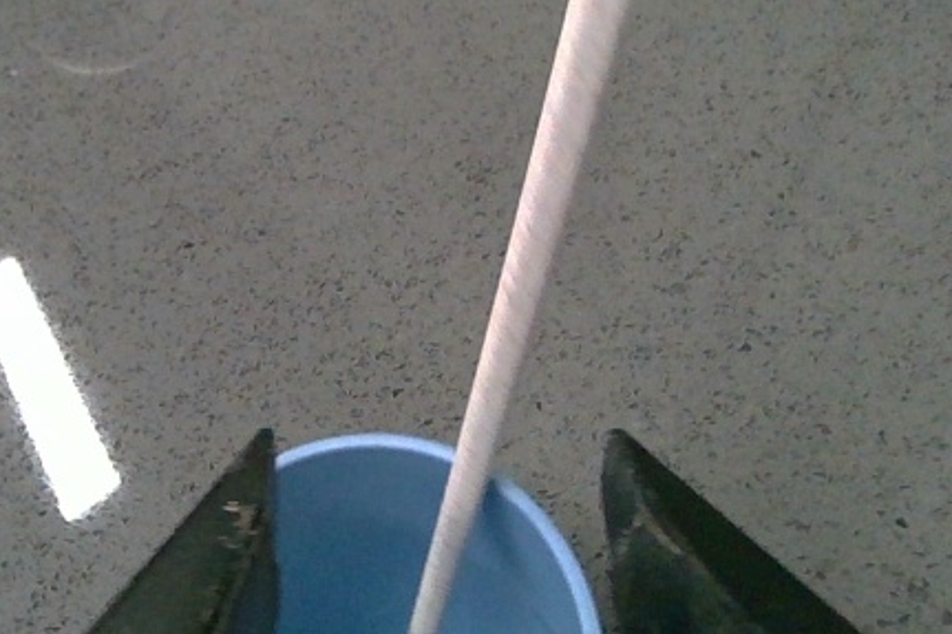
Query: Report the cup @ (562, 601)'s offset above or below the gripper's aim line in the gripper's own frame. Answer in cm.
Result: Down: 5.0 cm.
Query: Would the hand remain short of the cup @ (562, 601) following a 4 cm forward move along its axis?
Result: No.
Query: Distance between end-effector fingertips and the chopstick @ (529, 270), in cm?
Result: About 2.4 cm.
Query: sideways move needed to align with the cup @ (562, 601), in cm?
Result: Right: 2.6 cm.
